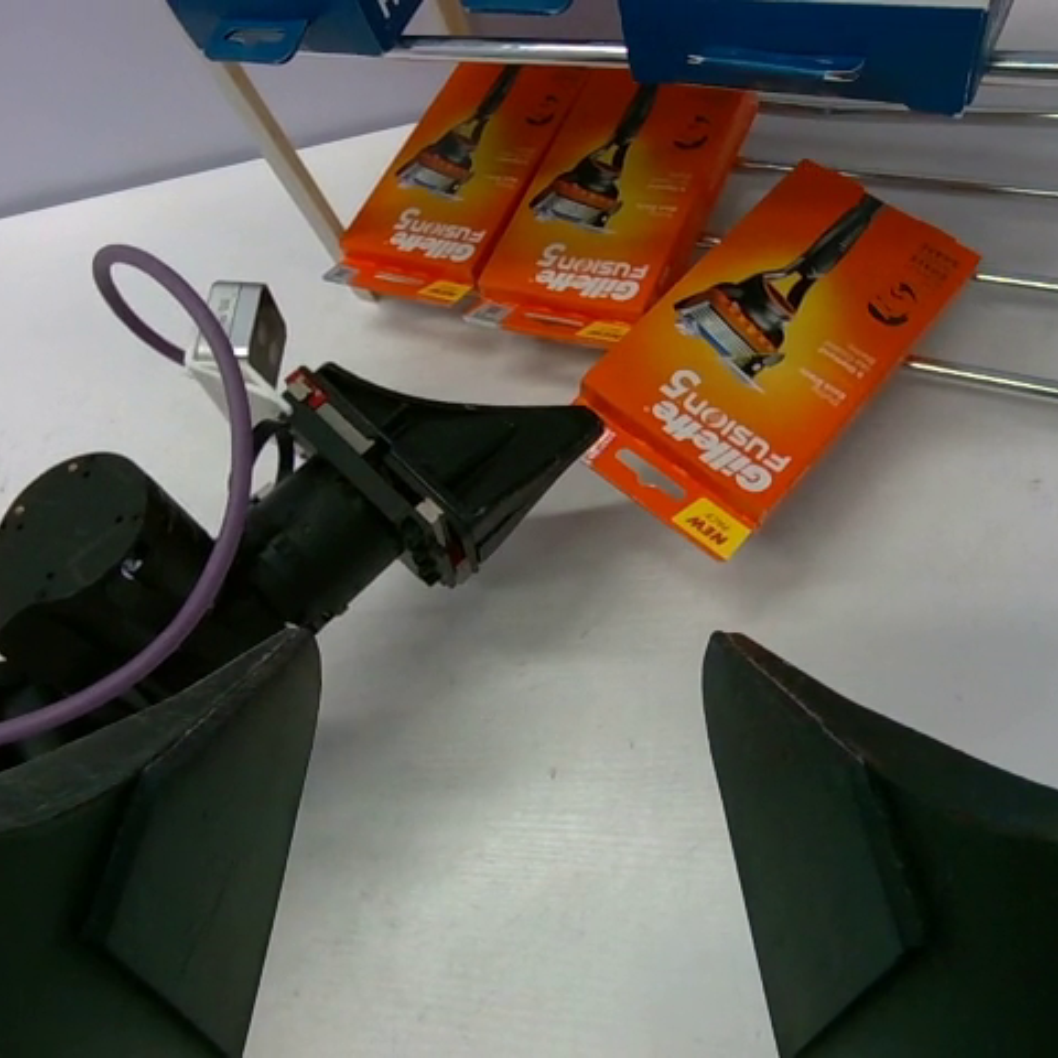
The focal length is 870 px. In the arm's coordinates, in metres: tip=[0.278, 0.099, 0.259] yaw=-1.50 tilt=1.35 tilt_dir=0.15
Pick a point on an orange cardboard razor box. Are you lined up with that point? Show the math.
Orange cardboard razor box: pixel (748, 369)
Where the gripper would land if lowered straight down: (701, 831)
Error right in the image ~ 0.047 m
Error up in the image ~ 0.183 m
Image right, in the arm's axes = (cos(yaw), sin(yaw)) = (cos(-1.50), sin(-1.50)) = (0.071, -0.997)
Image up, in the arm's axes = (-sin(yaw), cos(yaw)) = (0.997, 0.071)
Move = error right * image right + error up * image up = 0.047 * (0.071, -0.997) + 0.183 * (0.997, 0.071) = (0.186, -0.034) m
Target = tip + move = (0.278, 0.099) + (0.186, -0.034) = (0.464, 0.065) m
Length of the move = sqrt(0.186**2 + (-0.034)**2) = 0.189 m
Lined up (within 0.02 m)? 0.189 >= 0.02, so no
